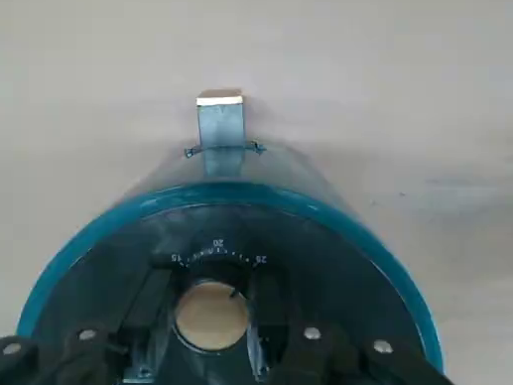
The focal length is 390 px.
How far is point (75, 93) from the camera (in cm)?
42.7
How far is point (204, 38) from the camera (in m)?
0.416
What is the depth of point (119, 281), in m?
0.176
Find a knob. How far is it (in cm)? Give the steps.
Position in the image: (212, 314)
Edges: (185, 292), (239, 339)
Span in the image = sqrt((239 - 185)^2 + (339 - 292)^2) = 72 px
Physical span: about 3.0 cm
Distance = focal length * physical span / span in the image = 390 * 3.0 / 72 = 16.2 cm
